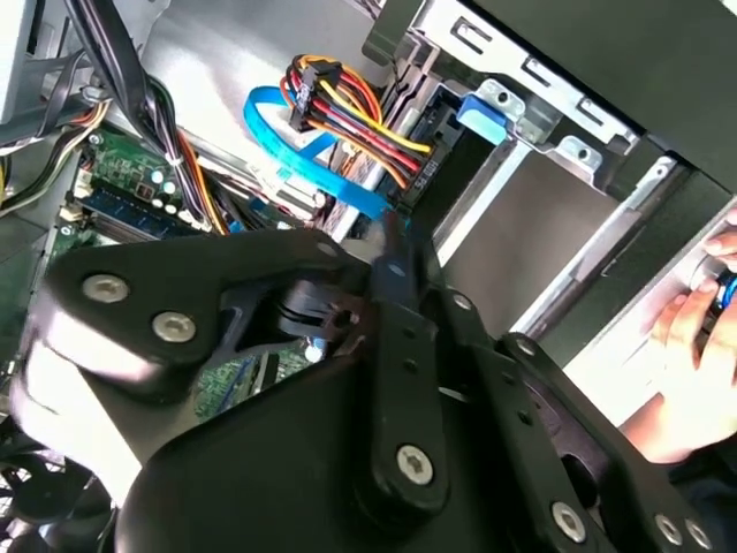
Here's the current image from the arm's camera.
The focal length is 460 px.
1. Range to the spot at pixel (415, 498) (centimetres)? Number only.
6.1
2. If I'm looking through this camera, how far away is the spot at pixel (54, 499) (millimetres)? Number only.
303
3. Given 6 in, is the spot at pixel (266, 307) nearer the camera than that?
yes
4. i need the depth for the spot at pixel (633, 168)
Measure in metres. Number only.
0.150
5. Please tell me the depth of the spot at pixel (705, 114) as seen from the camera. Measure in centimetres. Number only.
13.7
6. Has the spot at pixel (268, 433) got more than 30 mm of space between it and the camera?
yes
